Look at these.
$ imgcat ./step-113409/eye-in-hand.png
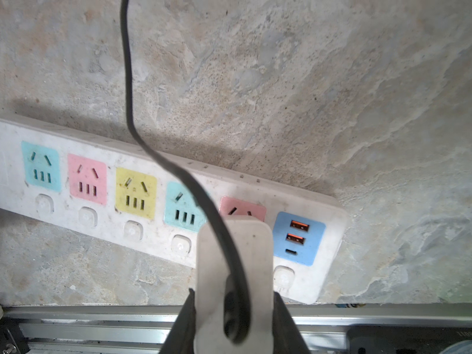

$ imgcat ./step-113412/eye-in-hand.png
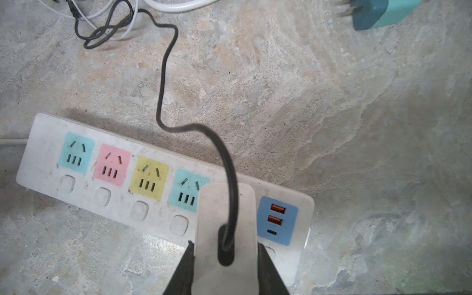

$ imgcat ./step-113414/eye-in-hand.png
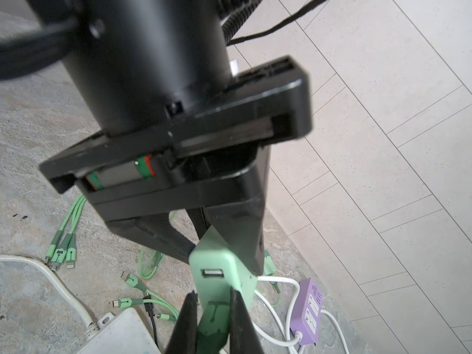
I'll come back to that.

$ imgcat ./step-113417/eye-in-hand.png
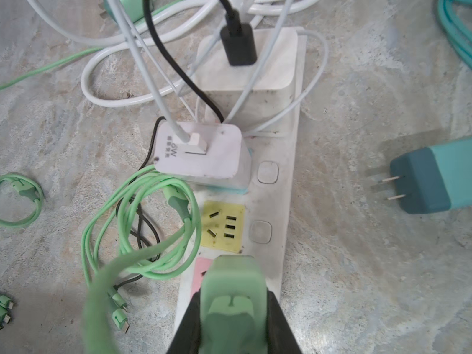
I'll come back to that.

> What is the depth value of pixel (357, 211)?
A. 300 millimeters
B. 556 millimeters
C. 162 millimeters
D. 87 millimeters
C.
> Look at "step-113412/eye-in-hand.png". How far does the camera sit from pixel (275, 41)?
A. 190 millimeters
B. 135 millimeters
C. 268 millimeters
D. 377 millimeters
A.
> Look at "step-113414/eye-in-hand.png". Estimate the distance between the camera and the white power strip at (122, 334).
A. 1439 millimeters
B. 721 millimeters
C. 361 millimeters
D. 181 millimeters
D.
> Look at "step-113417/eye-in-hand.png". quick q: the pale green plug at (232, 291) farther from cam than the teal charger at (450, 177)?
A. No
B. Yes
A.
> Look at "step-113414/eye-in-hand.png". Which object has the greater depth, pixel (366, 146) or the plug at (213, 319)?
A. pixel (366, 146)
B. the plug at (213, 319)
A.
